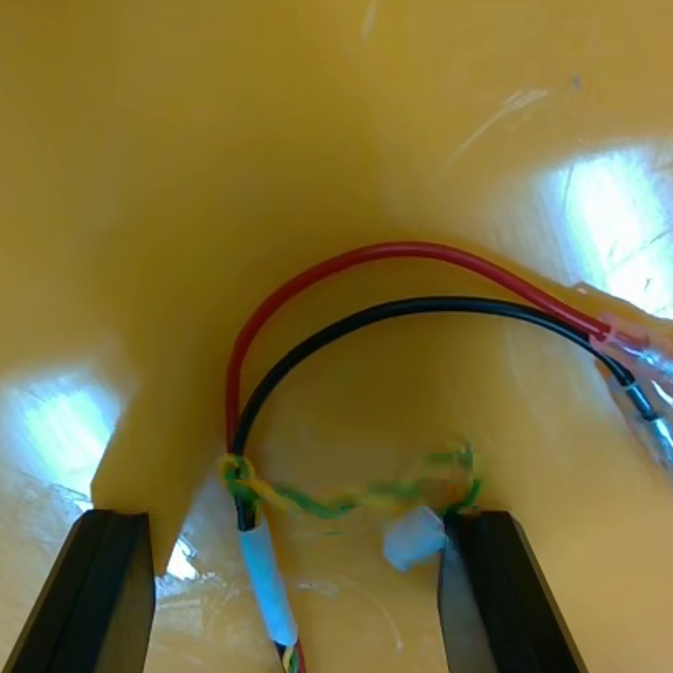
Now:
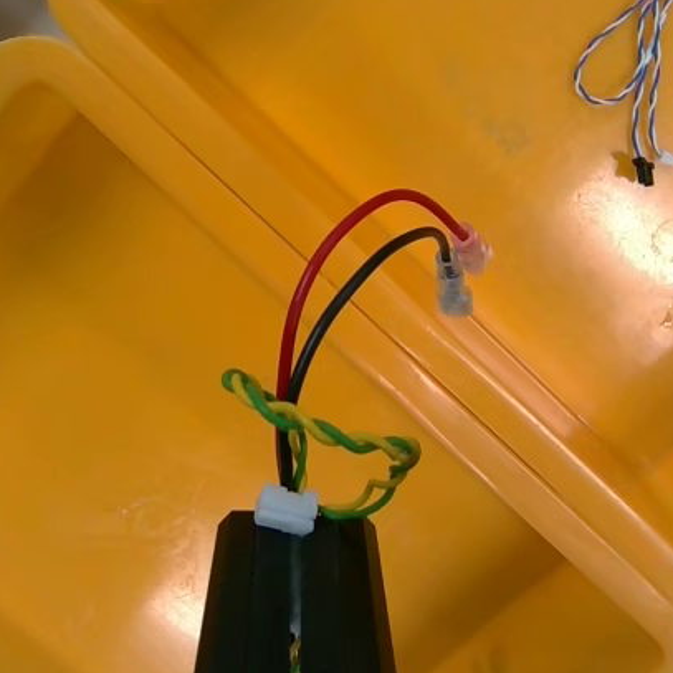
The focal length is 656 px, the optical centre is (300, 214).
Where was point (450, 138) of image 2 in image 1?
out of view
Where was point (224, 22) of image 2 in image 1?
out of view
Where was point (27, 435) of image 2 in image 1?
[23, 299]
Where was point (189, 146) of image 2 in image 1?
out of view
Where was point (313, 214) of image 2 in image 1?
out of view
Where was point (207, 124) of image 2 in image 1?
out of view
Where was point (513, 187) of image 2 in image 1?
out of view
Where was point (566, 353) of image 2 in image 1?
out of view
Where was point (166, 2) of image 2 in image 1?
out of view
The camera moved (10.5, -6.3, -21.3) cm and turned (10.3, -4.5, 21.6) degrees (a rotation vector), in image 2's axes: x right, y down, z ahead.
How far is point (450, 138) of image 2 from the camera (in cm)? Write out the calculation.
Same point in image 1: out of view, so can't triangulate
Depth ≈ 27.2 cm
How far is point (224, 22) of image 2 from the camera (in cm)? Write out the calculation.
Same point in image 1: out of view, so can't triangulate
Depth ≈ 26.6 cm
